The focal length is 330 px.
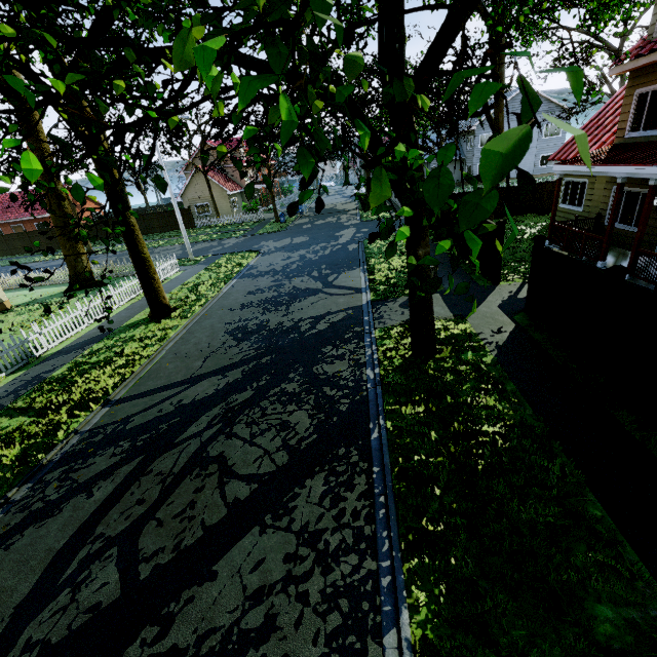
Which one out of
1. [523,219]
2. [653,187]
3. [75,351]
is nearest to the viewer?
[653,187]

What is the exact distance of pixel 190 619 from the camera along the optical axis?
159 inches

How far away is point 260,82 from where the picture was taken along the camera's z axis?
3.54 feet

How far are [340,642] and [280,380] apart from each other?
17.8 feet

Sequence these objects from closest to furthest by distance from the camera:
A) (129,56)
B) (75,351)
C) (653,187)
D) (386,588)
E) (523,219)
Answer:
(129,56) < (386,588) < (653,187) < (75,351) < (523,219)

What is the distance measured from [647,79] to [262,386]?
15470mm

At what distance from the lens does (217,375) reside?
29.8 ft

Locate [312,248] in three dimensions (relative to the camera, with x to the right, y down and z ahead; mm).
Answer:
(-1058, -5290, 21844)

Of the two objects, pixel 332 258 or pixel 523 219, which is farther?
pixel 523 219

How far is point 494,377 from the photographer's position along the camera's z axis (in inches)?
285

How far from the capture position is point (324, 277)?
15844 mm

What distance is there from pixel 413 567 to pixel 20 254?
170ft

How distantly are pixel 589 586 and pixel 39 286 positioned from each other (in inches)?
1141

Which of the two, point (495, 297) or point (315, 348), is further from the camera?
point (495, 297)

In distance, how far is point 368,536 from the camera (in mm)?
4688

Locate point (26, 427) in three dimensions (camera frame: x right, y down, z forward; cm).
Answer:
(-720, 236, 782)

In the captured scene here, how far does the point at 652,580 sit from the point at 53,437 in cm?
1061

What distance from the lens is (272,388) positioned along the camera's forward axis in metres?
8.18

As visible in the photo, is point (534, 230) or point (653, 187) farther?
point (534, 230)

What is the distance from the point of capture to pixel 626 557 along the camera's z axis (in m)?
3.94

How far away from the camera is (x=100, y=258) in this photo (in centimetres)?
2988

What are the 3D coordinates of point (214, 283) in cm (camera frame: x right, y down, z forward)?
(-598, -233, 1717)

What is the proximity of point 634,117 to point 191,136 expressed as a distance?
59049 mm
